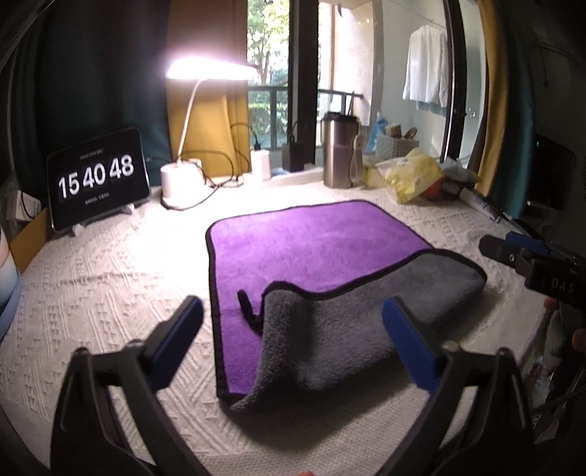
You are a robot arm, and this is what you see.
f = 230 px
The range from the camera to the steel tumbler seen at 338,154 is 17.3 inches.
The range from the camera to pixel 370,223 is 13.3 inches.
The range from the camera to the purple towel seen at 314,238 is 11.9 inches.
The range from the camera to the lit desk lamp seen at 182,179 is 15.9 inches.
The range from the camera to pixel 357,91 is 80.7 inches.
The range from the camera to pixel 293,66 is 20.6 inches.
